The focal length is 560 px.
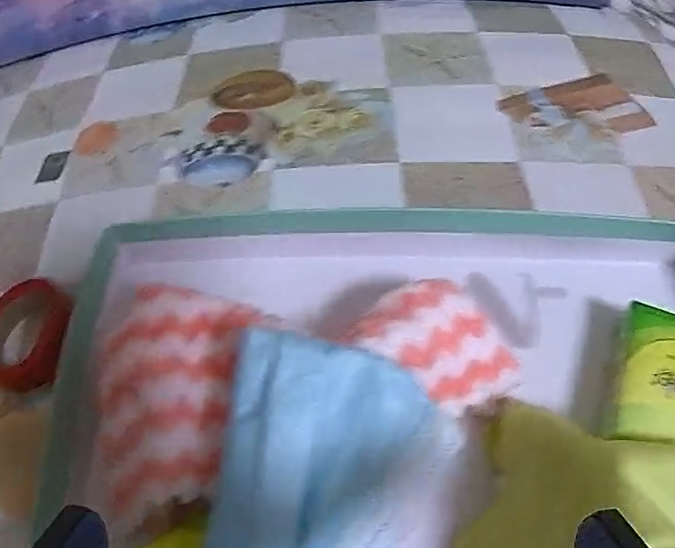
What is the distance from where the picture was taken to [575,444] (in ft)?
0.530

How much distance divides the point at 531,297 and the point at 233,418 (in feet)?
0.479

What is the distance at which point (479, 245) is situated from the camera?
250 millimetres

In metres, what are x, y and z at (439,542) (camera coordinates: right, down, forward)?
(0.038, 0.098, 0.189)

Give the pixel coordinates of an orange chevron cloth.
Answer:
(162, 388)

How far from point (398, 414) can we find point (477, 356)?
0.163 feet

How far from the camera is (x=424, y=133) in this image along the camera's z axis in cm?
30.3

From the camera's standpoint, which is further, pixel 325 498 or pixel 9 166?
pixel 9 166

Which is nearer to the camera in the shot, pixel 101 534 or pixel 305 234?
pixel 101 534

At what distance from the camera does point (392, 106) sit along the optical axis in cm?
31.7

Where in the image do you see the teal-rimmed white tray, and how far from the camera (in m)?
(400, 223), 0.243 m

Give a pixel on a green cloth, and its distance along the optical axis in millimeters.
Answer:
(519, 525), 165 millimeters

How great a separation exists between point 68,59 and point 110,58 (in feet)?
0.144

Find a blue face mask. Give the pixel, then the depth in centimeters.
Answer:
(308, 479), 15.5 centimeters

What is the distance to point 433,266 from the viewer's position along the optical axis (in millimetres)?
252

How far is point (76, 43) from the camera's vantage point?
15.63 inches

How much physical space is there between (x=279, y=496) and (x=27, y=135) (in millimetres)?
319

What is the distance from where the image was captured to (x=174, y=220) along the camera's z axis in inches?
9.58

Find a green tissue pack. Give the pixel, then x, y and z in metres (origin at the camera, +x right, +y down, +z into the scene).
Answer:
(665,379), at (0.129, 0.038, 0.191)

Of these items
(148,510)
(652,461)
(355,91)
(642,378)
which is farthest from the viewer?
(355,91)

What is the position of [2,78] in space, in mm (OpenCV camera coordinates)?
(-279, -174, 393)

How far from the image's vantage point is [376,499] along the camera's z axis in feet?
0.512
